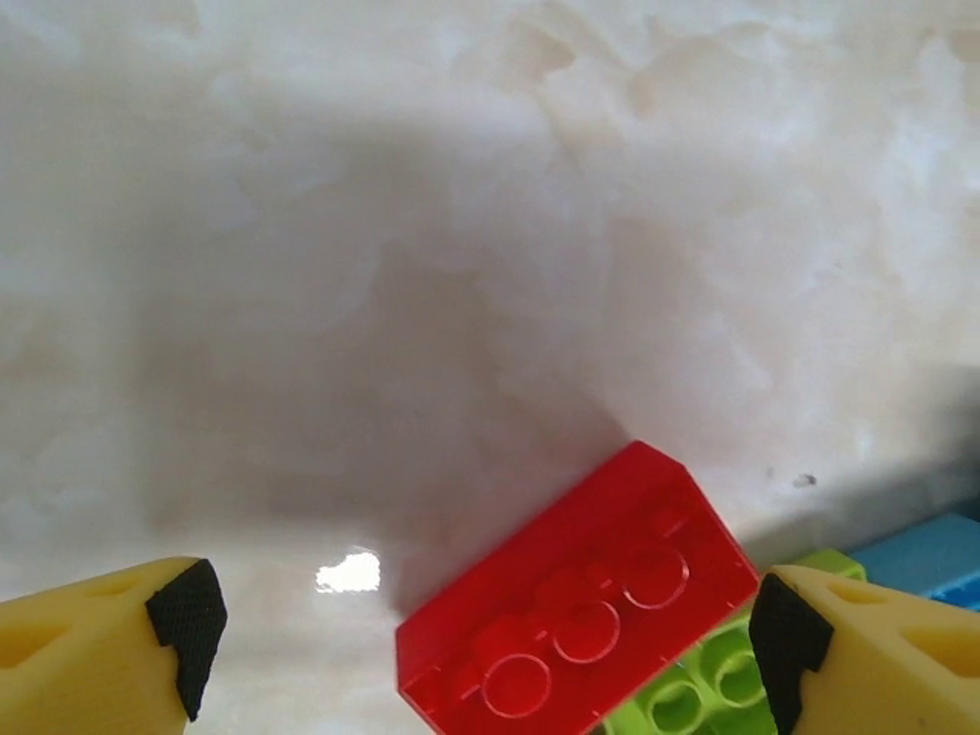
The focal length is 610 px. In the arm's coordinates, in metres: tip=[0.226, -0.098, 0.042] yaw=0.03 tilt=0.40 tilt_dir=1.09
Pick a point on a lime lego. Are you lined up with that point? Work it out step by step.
Lime lego: at (705, 682)
Spot straight below the gripper: (453, 521)
Error right in the image ~ 0.054 m
Error up in the image ~ -0.037 m
Image right, in the arm's axes = (cos(yaw), sin(yaw)) = (cos(0.03), sin(0.03)) = (1.000, 0.030)
Image up, in the arm's axes = (-sin(yaw), cos(yaw)) = (-0.030, 1.000)
Move = error right * image right + error up * image up = 0.054 * (1.000, 0.030) + (-0.037) * (-0.030, 1.000) = (0.055, -0.035) m
Goal = tip + move = (0.226, -0.098) + (0.055, -0.035) = (0.281, -0.133) m
Length of the move = sqrt(0.055**2 + (-0.035)**2) = 0.065 m
Lined up (within 0.02 m)? 0.065 >= 0.02, so no
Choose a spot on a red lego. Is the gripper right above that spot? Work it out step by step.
Red lego: at (579, 613)
Spot straight below the gripper: (453, 521)
Error right in the image ~ 0.021 m
Error up in the image ~ -0.013 m
Image right, in the arm's axes = (cos(yaw), sin(yaw)) = (cos(0.03), sin(0.03)) = (1.000, 0.030)
Image up, in the arm's axes = (-sin(yaw), cos(yaw)) = (-0.030, 1.000)
Move = error right * image right + error up * image up = 0.021 * (1.000, 0.030) + (-0.013) * (-0.030, 1.000) = (0.021, -0.012) m
Goal = tip + move = (0.226, -0.098) + (0.021, -0.012) = (0.247, -0.110) m
Length of the move = sqrt(0.021**2 + (-0.012)**2) = 0.024 m
Lined up (within 0.02 m)? 0.024 >= 0.02, so no
